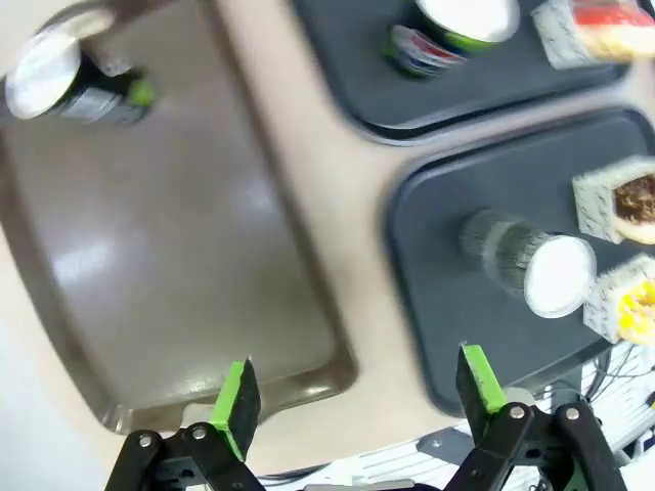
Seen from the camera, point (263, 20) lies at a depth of 10.0 inches.
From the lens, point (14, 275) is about 10.6 inches away.
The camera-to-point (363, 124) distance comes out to 11.3 inches.
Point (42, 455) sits 13.2 inches from the camera.
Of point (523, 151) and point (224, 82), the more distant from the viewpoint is point (523, 151).
